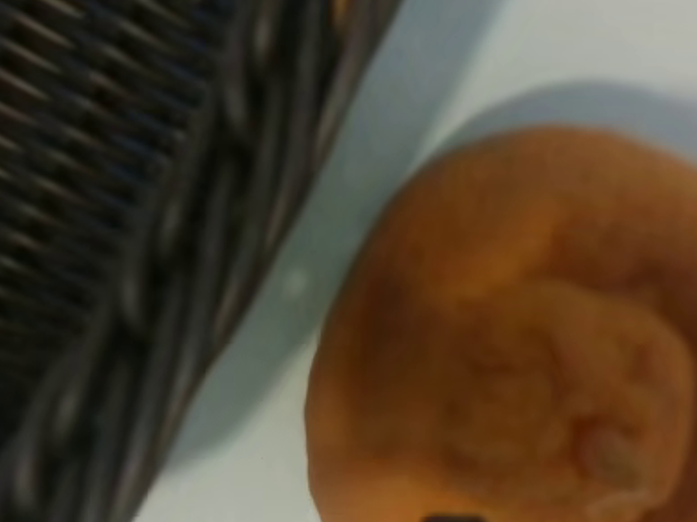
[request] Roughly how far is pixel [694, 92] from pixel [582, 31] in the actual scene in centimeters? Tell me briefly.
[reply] About 2.4 centimeters apart.
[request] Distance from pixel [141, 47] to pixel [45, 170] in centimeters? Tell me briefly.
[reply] roughly 3.2 centimeters
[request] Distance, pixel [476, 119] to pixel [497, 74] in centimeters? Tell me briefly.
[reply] Straight line: 1.0 centimeters.
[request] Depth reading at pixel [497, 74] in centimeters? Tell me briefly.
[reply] Somewhere near 18.2 centimeters.
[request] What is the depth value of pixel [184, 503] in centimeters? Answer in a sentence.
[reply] It's roughly 18.4 centimeters from the lens.
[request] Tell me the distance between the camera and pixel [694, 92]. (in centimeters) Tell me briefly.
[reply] 17.7 centimeters from the camera.
